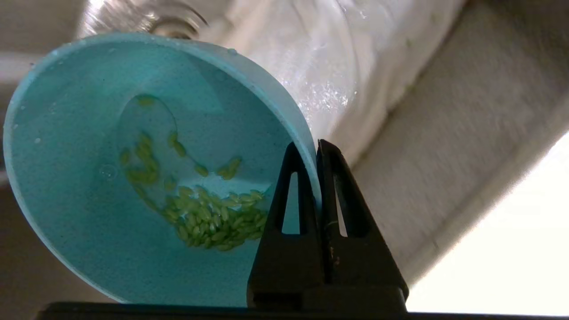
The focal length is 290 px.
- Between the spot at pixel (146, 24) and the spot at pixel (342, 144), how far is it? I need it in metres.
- 0.311 metres.
